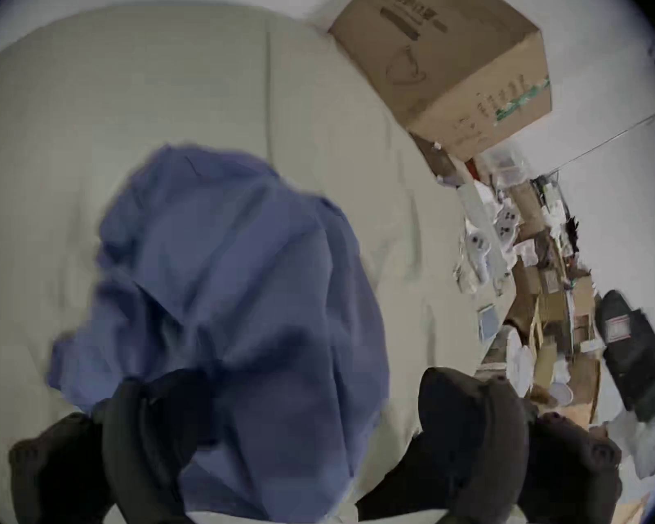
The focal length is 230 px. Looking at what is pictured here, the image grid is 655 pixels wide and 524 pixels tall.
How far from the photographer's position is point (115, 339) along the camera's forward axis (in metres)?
0.096

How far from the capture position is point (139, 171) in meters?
0.160

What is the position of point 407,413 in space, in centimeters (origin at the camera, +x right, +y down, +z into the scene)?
(11.3, 20.7, 26.4)

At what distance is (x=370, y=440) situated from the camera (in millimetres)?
223

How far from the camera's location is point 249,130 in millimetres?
254

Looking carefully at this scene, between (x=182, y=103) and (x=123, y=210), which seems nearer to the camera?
(x=123, y=210)

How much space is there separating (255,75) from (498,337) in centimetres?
106.7

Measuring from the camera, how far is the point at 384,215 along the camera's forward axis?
34.7 centimetres

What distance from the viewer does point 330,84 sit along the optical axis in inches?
16.30

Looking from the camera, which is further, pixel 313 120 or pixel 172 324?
pixel 313 120

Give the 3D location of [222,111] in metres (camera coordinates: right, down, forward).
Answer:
(-0.132, -0.197, 0.240)

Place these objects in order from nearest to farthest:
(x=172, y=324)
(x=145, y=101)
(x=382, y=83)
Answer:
1. (x=172, y=324)
2. (x=145, y=101)
3. (x=382, y=83)

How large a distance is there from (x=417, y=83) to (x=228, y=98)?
50.1cm

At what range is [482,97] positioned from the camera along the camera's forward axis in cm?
43.5

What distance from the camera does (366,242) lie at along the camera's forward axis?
30.6 centimetres

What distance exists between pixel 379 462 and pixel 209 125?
1.552 feet

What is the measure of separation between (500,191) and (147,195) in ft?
4.345

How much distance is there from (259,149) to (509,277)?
2.981 ft

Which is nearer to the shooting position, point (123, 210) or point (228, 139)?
point (123, 210)

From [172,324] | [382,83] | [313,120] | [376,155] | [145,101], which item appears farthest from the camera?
[382,83]

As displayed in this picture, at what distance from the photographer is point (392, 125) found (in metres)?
0.507

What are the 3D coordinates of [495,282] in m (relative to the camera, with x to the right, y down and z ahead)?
(0.506, 0.057, 0.580)

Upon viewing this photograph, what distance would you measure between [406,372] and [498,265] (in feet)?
1.584
